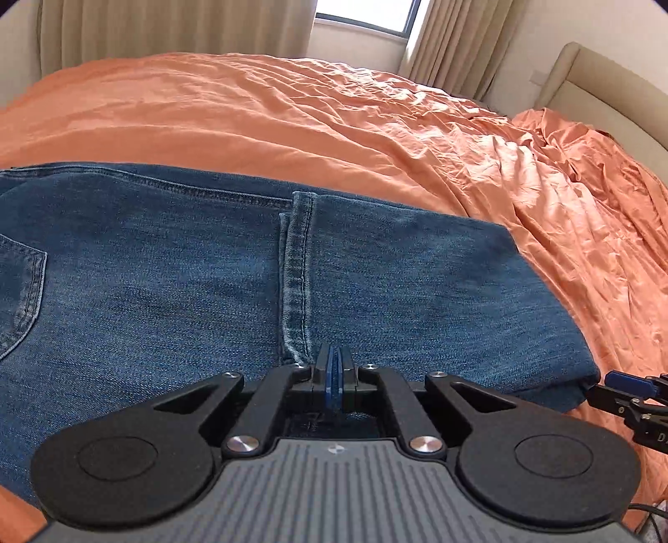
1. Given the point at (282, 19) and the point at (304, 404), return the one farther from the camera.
point at (282, 19)
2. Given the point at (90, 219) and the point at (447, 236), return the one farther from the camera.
point at (447, 236)
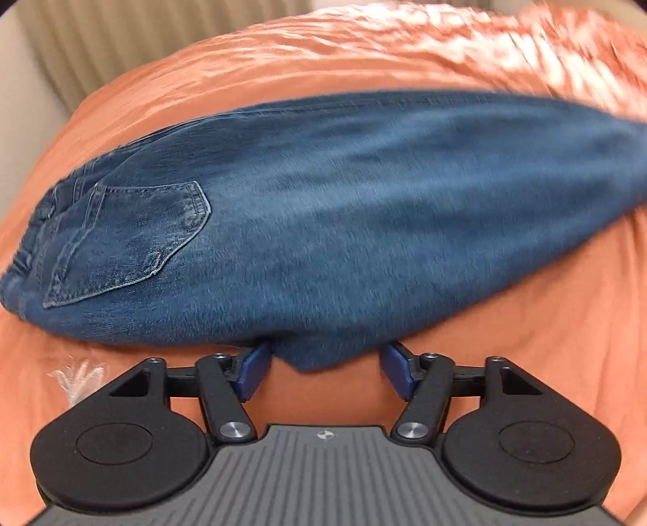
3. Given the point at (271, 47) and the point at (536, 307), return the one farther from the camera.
point at (271, 47)
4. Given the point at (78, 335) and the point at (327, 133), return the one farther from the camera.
point at (327, 133)
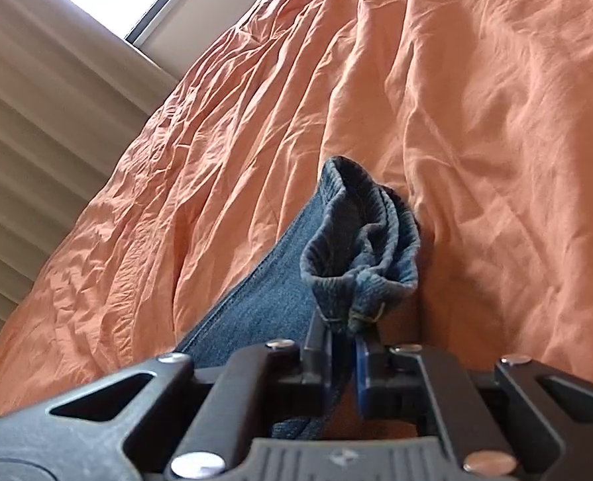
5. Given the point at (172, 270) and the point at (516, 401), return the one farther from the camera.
point at (172, 270)
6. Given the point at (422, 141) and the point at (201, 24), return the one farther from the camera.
point at (201, 24)
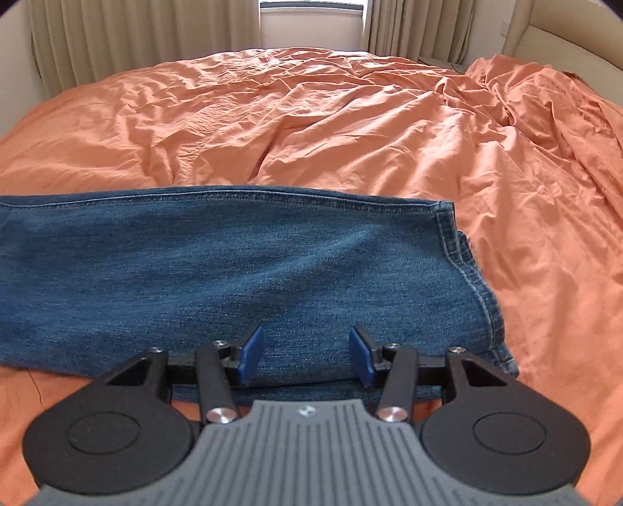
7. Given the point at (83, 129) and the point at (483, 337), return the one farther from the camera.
point at (83, 129)
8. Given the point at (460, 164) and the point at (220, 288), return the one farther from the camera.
point at (460, 164)
